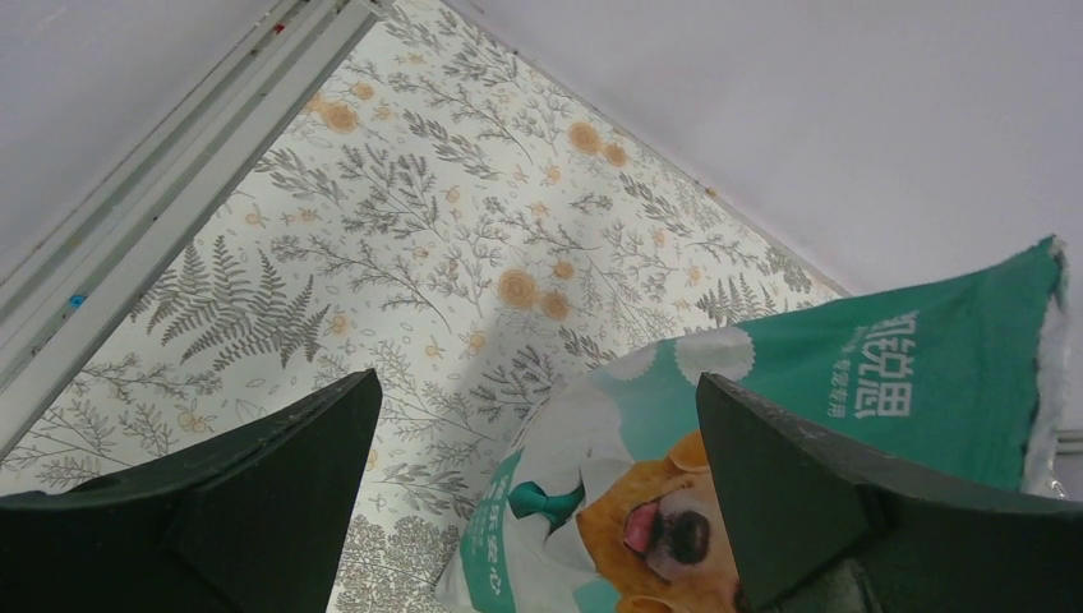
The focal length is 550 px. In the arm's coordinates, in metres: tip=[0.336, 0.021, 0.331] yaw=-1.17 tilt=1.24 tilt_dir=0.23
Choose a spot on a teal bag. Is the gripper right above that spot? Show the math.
Teal bag: pixel (918, 367)
Going straight down, the gripper lands at: (365, 457)
Error right in the image ≈ 0.178 m
Error up in the image ≈ 0.021 m
Image right, in the arm's axes = (cos(yaw), sin(yaw)) = (cos(-1.17), sin(-1.17)) = (0.390, -0.921)
Image up, in the arm's axes = (-sin(yaw), cos(yaw)) = (0.921, 0.390)
Move = error right × image right + error up × image up = 0.178 × (0.390, -0.921) + 0.021 × (0.921, 0.390) = (0.089, -0.156) m
Target = tip + move = (0.336, 0.021) + (0.089, -0.156) = (0.425, -0.135) m
Length of the move = √(0.089² + (-0.156)²) = 0.180 m
Lined up (within 0.02 m)? 0.180 ≥ 0.02, so no
